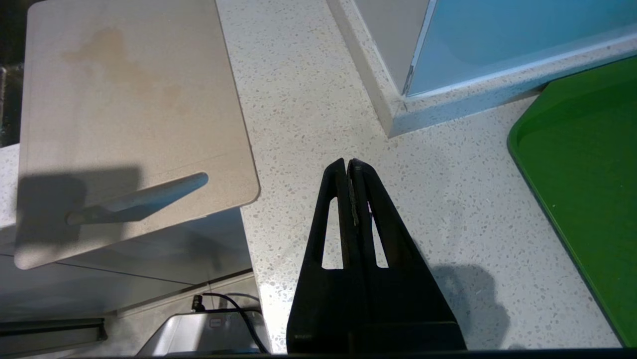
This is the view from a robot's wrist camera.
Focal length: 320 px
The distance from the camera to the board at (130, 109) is 36.4 cm.
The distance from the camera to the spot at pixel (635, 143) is 31.3 cm.
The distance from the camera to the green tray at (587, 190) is 30.0 cm.
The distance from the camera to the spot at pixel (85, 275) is 56.9 cm.
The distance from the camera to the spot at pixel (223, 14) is 40.1 cm.
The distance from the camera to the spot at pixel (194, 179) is 33.4 cm.
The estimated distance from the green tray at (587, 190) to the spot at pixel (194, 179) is 38.8 cm.
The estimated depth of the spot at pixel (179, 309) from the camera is 108.3 cm.
